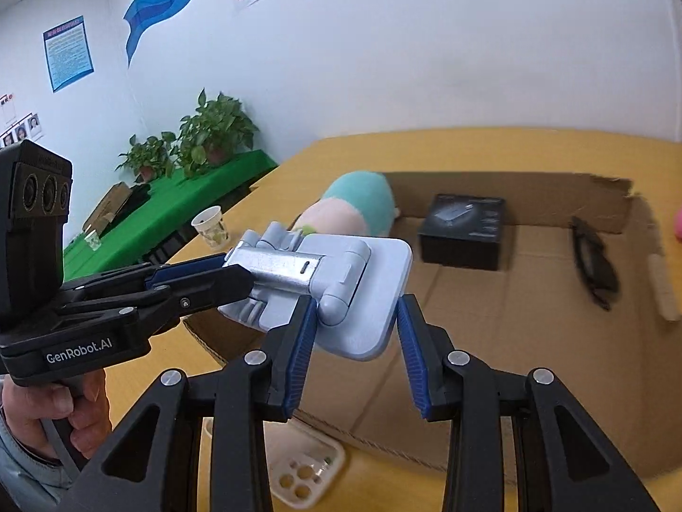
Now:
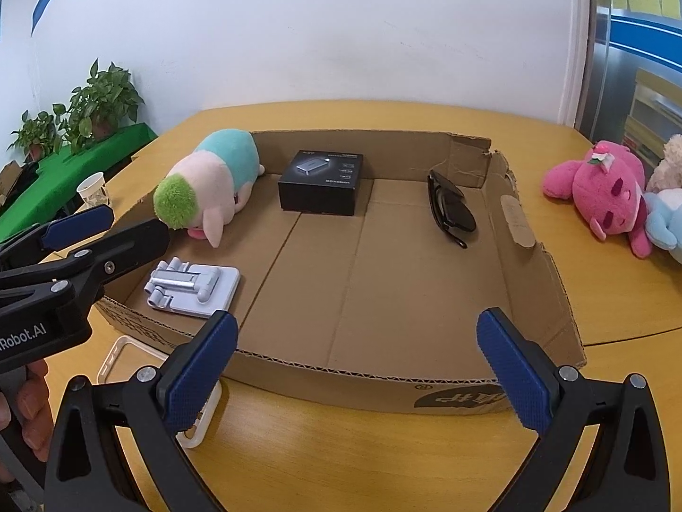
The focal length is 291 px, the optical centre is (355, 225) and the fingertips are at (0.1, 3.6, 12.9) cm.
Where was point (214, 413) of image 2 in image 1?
[333, 478]
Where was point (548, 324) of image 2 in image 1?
[681, 406]
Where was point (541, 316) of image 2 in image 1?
[671, 397]
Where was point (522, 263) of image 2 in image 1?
[662, 333]
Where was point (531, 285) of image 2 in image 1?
[669, 361]
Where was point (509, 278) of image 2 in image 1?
[647, 347]
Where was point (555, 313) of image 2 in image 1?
out of view
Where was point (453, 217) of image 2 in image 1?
[597, 275]
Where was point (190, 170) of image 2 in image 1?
[321, 222]
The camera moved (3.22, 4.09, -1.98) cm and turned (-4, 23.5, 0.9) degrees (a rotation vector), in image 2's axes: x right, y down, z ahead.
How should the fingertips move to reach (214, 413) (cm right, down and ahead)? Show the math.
Match in image 1: (333, 478)
Lens distortion: too large to triangulate
Estimated depth ≈ 18.3 cm
Right of the camera ≈ -11.7 cm
Down from the camera ≈ 15.6 cm
From the fingertips = (right, down, depth) - fingertips = (-11.7, 15.6, 18.3) - (0.1, 3.6, 12.9) = (-11.8, 12.0, 5.4) cm
Between the fingers? no
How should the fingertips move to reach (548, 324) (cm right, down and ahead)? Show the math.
Match in image 1: (681, 406)
Lens distortion: too large to triangulate
Estimated depth ≈ 17.9 cm
Right of the camera ≈ 14.9 cm
Down from the camera ≈ 7.6 cm
From the fingertips = (right, down, depth) - fingertips = (14.9, 7.6, 17.9) - (0.1, 3.6, 12.9) = (14.8, 4.0, 5.0) cm
Between the fingers? no
